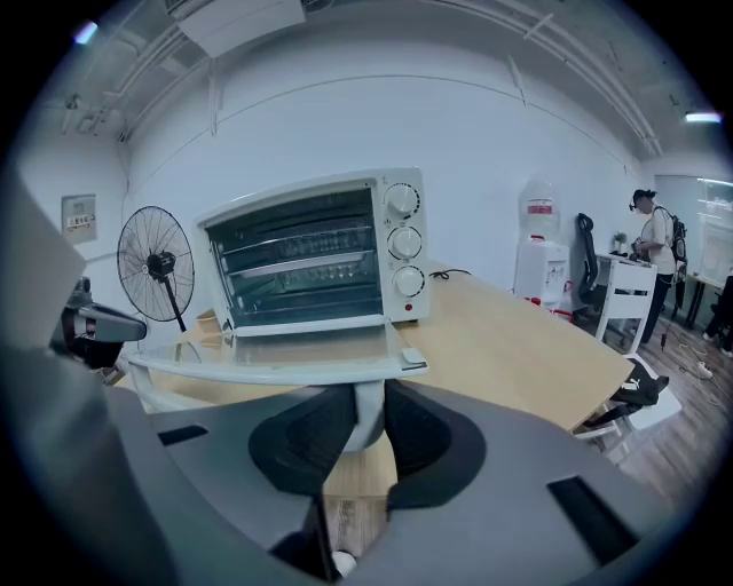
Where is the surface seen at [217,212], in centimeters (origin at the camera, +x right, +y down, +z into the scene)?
(-26.3, -14.2, 22.6)

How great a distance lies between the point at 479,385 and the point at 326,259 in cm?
29.9

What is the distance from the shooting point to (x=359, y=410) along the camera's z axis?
10.2 cm

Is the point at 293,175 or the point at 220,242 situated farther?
the point at 293,175

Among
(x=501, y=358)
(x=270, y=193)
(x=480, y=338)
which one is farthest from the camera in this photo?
(x=480, y=338)

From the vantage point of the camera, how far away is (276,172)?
37.54 inches

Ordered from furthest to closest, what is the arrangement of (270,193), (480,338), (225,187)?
1. (225,187)
2. (480,338)
3. (270,193)

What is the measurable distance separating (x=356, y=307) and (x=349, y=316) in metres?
0.033

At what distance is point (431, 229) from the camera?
108.5 centimetres

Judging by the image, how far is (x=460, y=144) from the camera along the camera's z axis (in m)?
0.891

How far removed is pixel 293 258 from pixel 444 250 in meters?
1.089

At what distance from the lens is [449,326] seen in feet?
1.003

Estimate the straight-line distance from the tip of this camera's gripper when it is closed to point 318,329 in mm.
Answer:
174

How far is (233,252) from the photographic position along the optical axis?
28.9cm

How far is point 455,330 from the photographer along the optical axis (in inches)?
11.46

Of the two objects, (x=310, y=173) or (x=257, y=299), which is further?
(x=310, y=173)

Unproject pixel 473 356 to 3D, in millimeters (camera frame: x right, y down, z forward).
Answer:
(151, 91, 221)

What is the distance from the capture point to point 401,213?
0.775ft

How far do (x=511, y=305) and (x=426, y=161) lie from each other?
1076mm

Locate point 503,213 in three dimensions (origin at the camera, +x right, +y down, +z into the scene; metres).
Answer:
(1.001, -0.600, 1.032)

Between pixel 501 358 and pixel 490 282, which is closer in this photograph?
pixel 501 358

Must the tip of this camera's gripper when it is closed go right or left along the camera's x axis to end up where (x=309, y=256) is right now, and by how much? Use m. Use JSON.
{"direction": "left", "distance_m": 0.101}

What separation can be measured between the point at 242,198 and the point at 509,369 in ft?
1.538

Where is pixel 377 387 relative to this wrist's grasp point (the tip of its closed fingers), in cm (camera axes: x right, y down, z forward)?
(1.2, 0.6, -0.5)

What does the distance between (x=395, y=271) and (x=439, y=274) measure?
438 mm

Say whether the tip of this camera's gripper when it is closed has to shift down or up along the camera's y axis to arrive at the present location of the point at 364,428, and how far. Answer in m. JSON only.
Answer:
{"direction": "down", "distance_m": 0.040}

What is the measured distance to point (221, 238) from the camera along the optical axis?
28.0 cm
